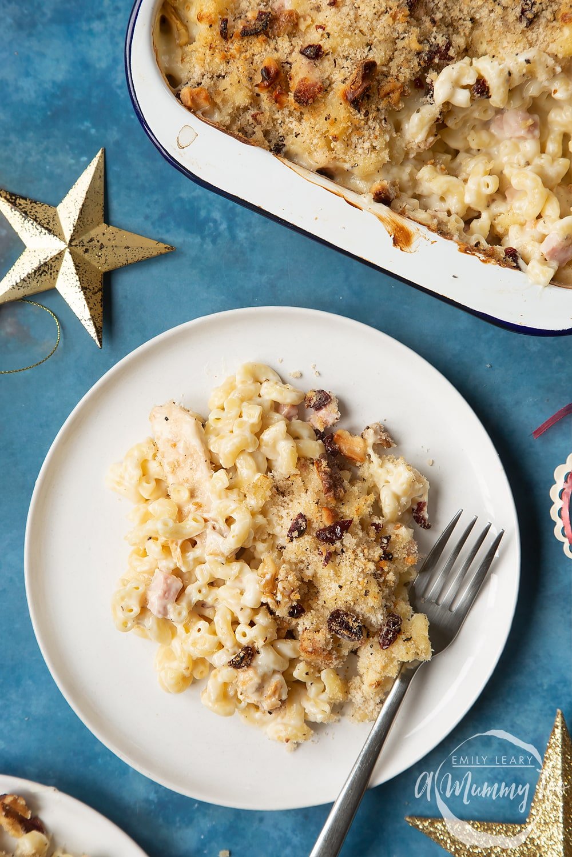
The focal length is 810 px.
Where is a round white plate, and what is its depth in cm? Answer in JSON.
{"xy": [100, 553], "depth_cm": 38.3}
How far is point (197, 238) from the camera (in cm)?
39.0
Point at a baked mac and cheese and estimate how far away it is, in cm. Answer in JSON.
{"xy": [271, 553], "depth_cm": 35.6}
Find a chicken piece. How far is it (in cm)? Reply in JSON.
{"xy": [187, 465], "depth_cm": 36.5}
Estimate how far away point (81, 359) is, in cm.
39.5
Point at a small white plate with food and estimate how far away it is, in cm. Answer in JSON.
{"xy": [262, 553], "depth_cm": 36.0}
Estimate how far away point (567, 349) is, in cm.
39.0
